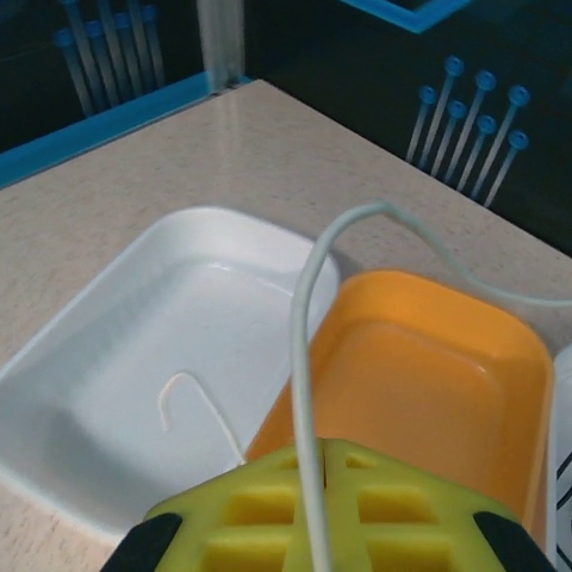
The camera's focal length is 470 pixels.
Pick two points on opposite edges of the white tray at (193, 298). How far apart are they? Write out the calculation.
Physical span ≈ 24.6 cm
Edges: (36, 500), (299, 236)
Span in pixels = √((299 - 36)² + (500 - 236)²) = 373 px
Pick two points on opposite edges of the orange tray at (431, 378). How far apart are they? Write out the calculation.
Physical span ≈ 16.2 cm
Edges: (319, 329), (546, 437)
Span in pixels = √((546 - 319)² + (437 - 329)²) = 251 px
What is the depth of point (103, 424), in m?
0.335
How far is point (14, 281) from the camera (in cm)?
40.9
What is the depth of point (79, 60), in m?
0.536
